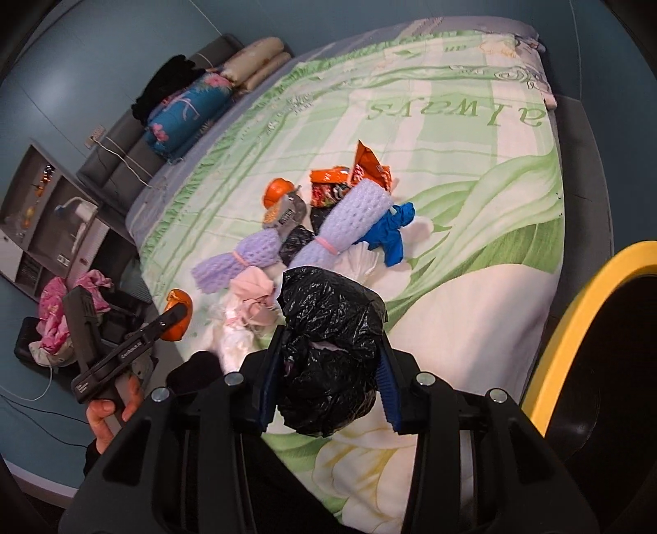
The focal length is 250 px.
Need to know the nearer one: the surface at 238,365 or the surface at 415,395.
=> surface at 415,395
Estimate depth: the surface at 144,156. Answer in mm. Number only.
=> 1411
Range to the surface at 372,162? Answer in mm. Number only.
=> 265
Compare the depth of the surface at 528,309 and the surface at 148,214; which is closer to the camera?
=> surface at 528,309
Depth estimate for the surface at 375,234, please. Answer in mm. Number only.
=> 250
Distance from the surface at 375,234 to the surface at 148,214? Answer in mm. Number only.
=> 1282
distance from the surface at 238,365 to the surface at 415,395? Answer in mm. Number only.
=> 222
